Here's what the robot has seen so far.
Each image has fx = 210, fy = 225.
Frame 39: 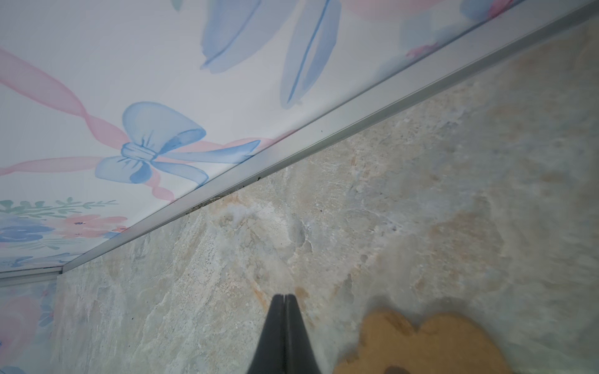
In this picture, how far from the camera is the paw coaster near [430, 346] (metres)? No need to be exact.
From the lens, the paw coaster near [430, 346] is about 0.12m away.
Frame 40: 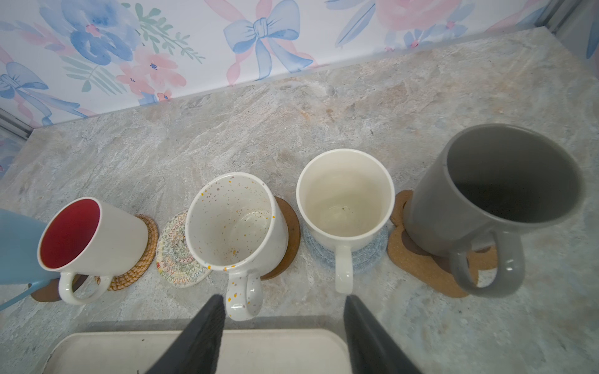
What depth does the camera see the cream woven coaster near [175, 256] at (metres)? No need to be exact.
The camera depth at the cream woven coaster near [175, 256] is 0.30m.
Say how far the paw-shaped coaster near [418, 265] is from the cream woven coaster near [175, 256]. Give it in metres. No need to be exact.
The distance from the paw-shaped coaster near [418, 265] to the cream woven coaster near [175, 256] is 0.31m.
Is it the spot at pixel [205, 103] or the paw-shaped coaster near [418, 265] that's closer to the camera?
The spot at pixel [205, 103] and the paw-shaped coaster near [418, 265] differ in depth, and the closer of them is the paw-shaped coaster near [418, 265].
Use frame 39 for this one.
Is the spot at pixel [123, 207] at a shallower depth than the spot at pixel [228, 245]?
Nope
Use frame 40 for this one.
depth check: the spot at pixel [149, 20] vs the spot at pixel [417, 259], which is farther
As for the spot at pixel [149, 20] and the spot at pixel [417, 259], the farther away is the spot at pixel [149, 20].
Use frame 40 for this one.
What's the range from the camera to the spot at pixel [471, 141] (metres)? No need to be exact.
The depth of the spot at pixel [471, 141] is 0.17m.
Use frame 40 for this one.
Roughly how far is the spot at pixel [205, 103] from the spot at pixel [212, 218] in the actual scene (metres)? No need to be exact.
The Euclidean distance from the spot at pixel [205, 103] to the spot at pixel [212, 218] measures 0.29m.
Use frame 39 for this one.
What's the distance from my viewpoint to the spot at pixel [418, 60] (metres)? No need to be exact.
The spot at pixel [418, 60] sits 0.16m from the camera.
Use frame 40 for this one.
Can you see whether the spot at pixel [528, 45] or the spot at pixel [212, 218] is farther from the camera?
Of the spot at pixel [528, 45] and the spot at pixel [212, 218], the one farther from the camera is the spot at pixel [528, 45].
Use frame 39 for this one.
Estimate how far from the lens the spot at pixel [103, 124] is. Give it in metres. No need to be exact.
The spot at pixel [103, 124] sits 0.16m from the camera.
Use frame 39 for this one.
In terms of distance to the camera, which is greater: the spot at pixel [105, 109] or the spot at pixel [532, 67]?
Depth comparison of the spot at pixel [105, 109] and the spot at pixel [532, 67]: the farther is the spot at pixel [105, 109].
